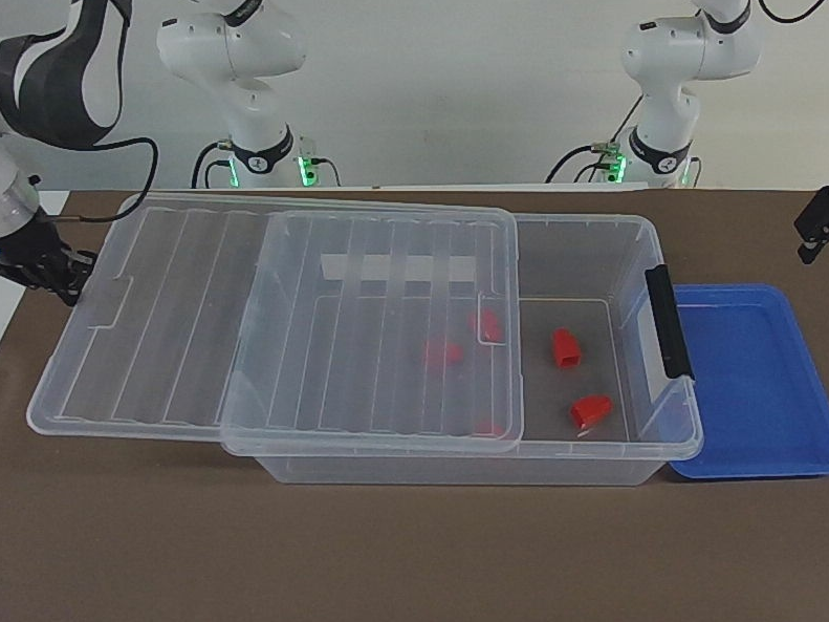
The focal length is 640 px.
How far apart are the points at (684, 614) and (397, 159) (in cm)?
152.7
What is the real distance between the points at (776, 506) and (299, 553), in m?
0.655
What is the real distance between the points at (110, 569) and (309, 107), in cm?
134.9
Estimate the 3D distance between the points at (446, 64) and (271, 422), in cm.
126.7
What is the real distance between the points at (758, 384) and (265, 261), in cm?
76.7
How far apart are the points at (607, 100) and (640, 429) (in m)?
1.192
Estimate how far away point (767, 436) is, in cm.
95.1
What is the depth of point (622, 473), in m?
0.921
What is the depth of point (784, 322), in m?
1.052
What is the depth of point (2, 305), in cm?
106.9
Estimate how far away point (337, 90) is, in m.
1.770
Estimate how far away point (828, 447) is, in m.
0.933
